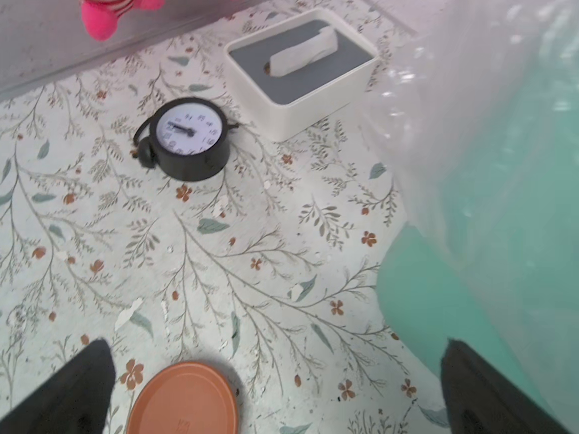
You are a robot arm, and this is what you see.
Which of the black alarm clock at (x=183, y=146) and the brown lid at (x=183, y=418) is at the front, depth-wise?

The brown lid.

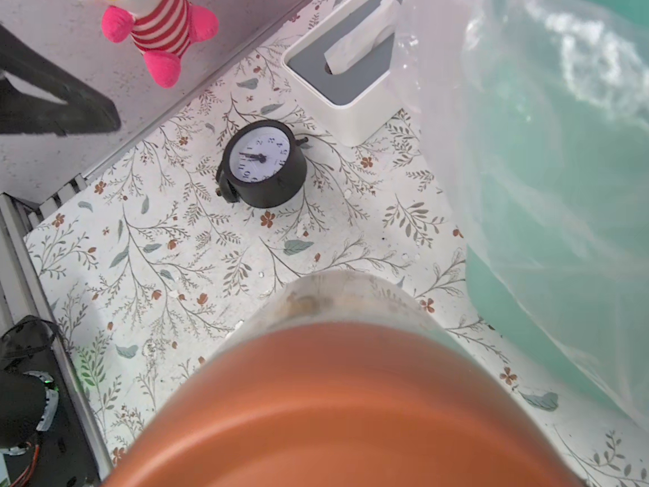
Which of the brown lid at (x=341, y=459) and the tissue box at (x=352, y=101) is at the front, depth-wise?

The brown lid.

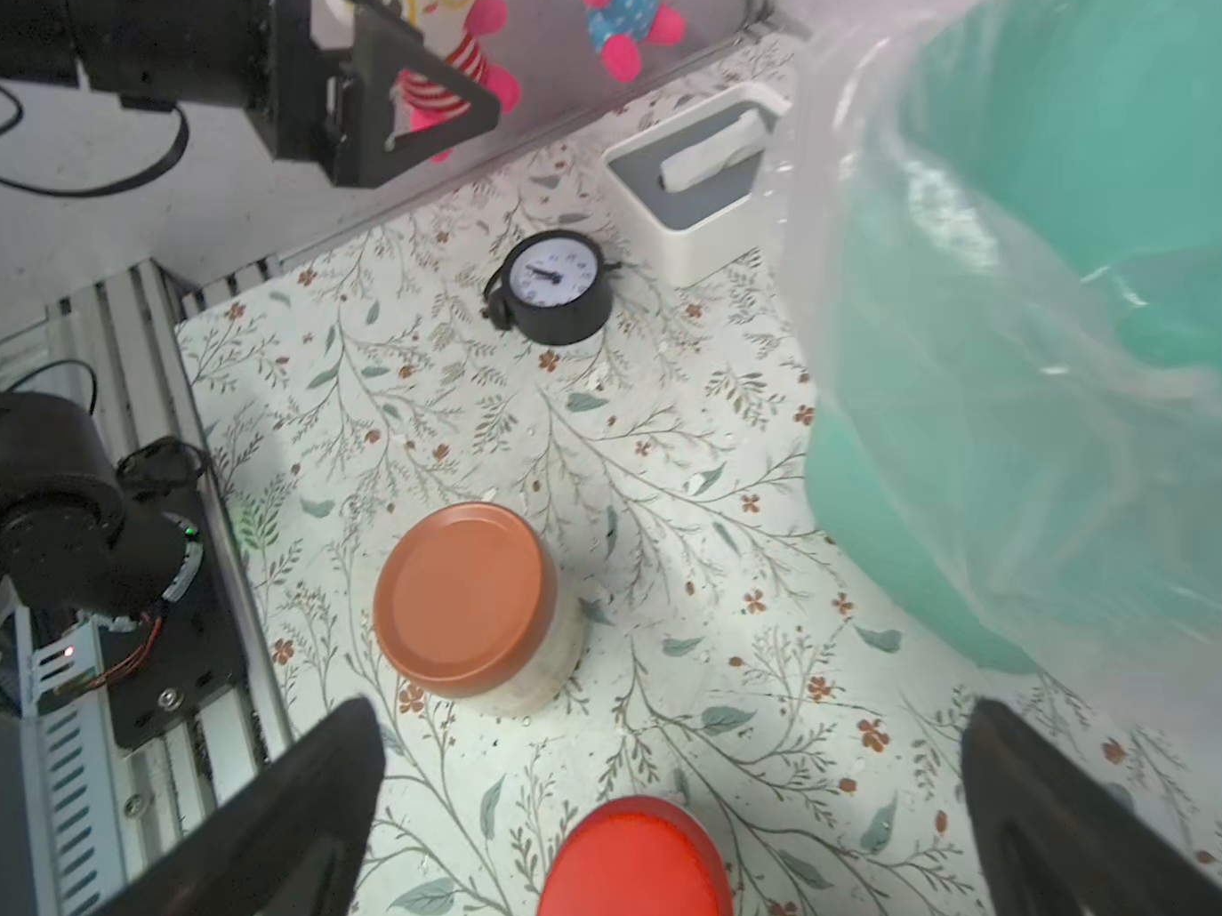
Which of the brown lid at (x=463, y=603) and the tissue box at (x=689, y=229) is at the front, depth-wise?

The brown lid.

